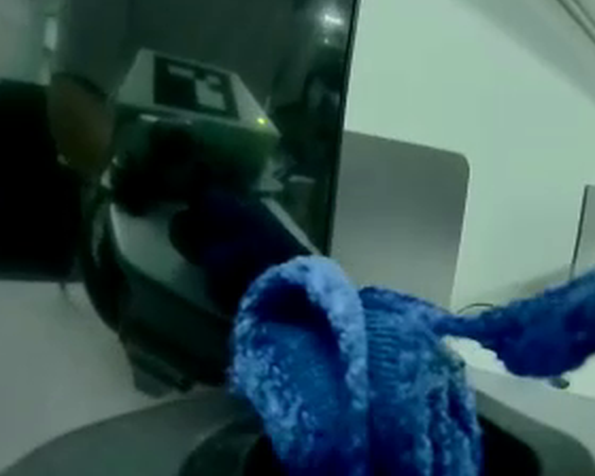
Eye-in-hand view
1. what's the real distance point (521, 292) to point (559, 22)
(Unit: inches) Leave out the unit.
40.3
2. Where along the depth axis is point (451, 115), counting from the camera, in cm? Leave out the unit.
64.1
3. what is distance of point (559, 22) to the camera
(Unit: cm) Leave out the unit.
75.6
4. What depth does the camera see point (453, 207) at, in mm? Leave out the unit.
312
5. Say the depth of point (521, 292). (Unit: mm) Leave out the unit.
907
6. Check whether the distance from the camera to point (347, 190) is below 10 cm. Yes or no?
No.
